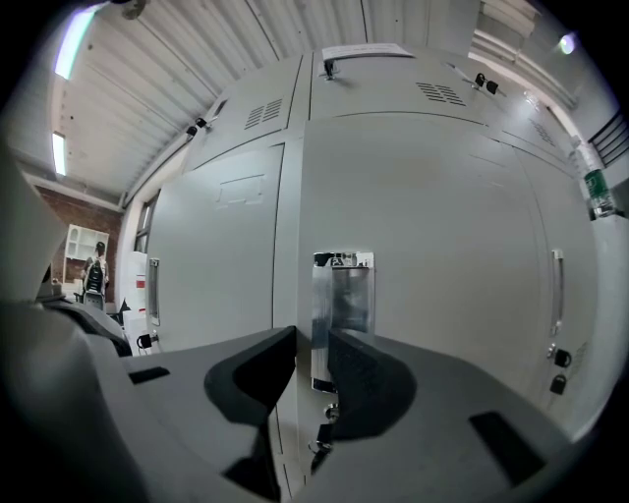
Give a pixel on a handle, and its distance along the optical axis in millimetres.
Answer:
(344, 295), 117 mm
